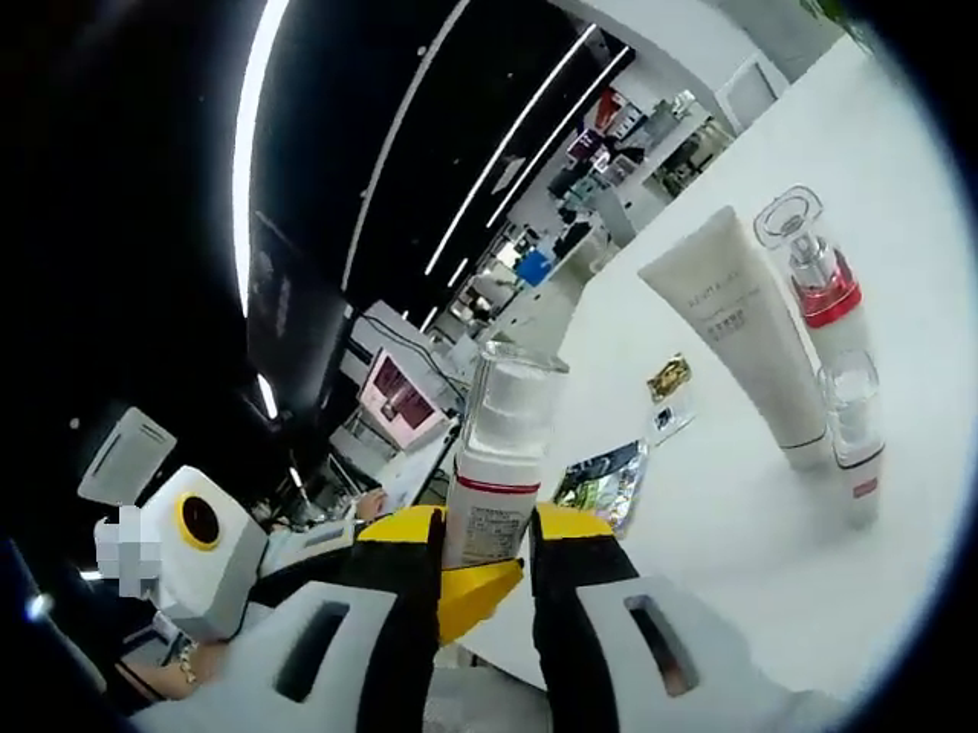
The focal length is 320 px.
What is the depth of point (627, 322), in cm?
60.8
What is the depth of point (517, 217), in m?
5.477
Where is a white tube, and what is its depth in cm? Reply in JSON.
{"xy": [714, 281], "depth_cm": 11.6}
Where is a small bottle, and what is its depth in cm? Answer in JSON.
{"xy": [517, 382], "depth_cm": 9.2}
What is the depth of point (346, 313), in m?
0.579
